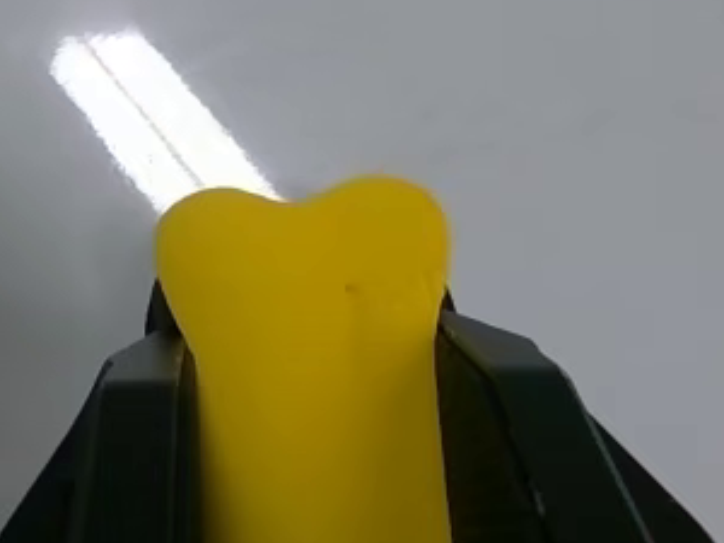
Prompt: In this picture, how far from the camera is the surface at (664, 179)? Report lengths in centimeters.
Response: Around 13.5 cm

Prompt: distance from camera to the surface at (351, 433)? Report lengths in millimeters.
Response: Around 90 mm

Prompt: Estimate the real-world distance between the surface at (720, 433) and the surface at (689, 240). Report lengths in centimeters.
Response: Around 2.5 cm

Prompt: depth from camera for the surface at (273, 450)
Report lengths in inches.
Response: Around 3.4 in

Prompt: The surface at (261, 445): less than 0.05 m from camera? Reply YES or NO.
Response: NO

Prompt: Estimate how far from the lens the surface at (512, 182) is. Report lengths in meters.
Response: Around 0.132 m

